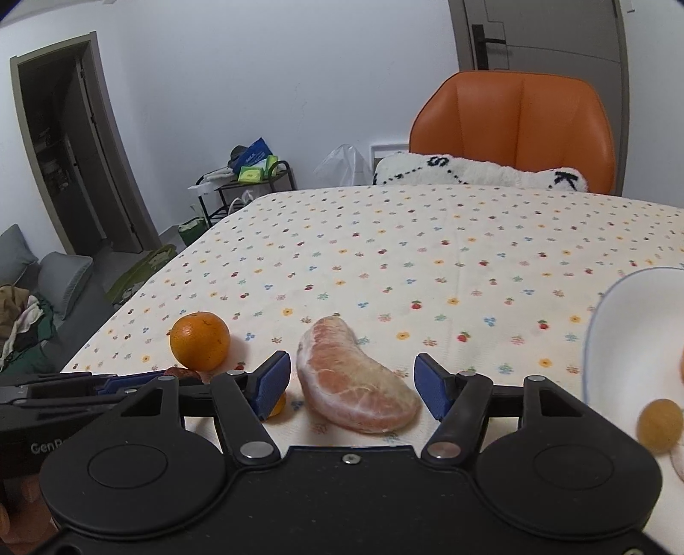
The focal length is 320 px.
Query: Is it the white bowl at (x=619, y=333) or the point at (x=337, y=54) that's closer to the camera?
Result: the white bowl at (x=619, y=333)
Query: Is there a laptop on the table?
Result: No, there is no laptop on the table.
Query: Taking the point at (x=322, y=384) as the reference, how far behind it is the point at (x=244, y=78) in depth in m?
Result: 1.351 m
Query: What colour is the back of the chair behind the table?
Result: Orange-brown.
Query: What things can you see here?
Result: I can see a peeled citrus segment, a small orange fruit, a white bowl with something in it, a patterned tablecloth, a chair, a sofa, a small rack, doors and a black gripper with blue tips.
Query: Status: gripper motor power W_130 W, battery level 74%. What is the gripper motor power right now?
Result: The gripper motor power is W_130 W.
